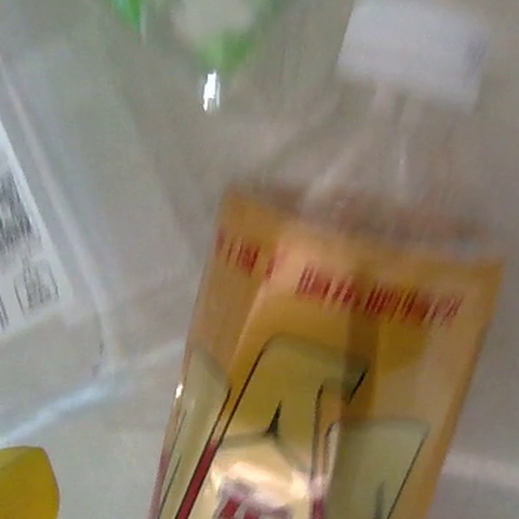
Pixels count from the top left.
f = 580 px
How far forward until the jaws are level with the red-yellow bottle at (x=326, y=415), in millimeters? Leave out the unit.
15
